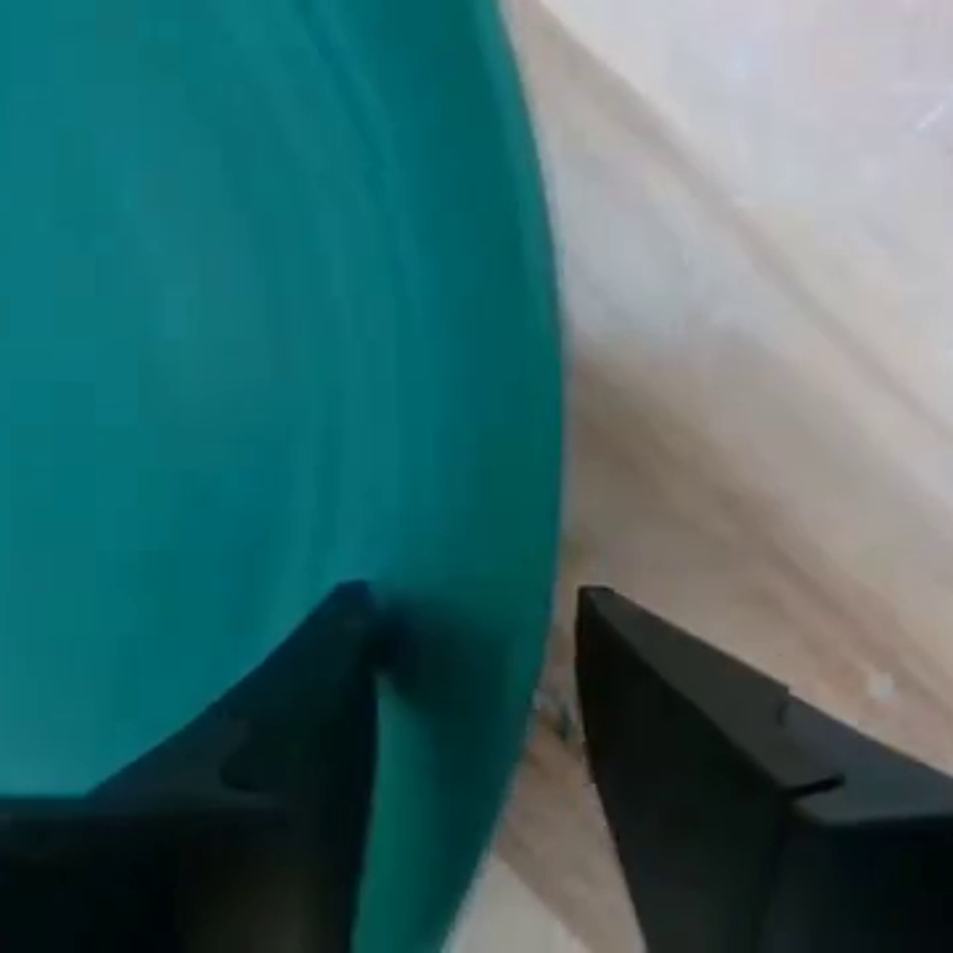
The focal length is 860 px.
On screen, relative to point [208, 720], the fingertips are higher.
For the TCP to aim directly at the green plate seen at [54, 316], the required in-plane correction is 6.0 cm to the left and 3.5 cm up.
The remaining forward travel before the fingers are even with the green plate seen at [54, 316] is 2.3 cm.
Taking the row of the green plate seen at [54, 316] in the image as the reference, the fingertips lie below it.
